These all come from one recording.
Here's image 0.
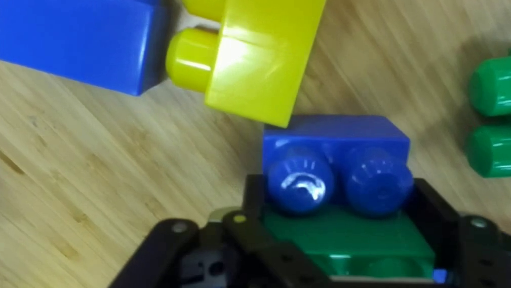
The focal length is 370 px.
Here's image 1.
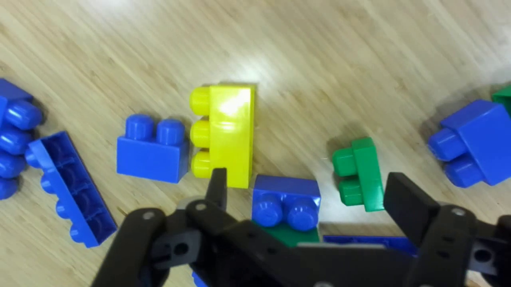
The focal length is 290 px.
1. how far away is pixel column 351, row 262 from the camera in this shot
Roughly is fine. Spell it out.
Nine centimetres.
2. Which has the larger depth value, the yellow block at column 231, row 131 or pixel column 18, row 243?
Pixel column 18, row 243.
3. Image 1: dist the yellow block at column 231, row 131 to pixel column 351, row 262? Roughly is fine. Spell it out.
Nineteen centimetres.
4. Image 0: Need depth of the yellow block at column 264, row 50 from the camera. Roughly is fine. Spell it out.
Fifteen centimetres.
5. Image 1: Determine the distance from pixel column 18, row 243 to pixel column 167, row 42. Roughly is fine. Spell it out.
Thirty-two centimetres.
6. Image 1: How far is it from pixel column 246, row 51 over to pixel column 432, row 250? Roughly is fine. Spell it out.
Twenty-three centimetres.
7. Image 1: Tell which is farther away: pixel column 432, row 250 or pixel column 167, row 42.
Pixel column 167, row 42.
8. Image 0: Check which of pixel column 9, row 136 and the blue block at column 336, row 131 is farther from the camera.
Pixel column 9, row 136.
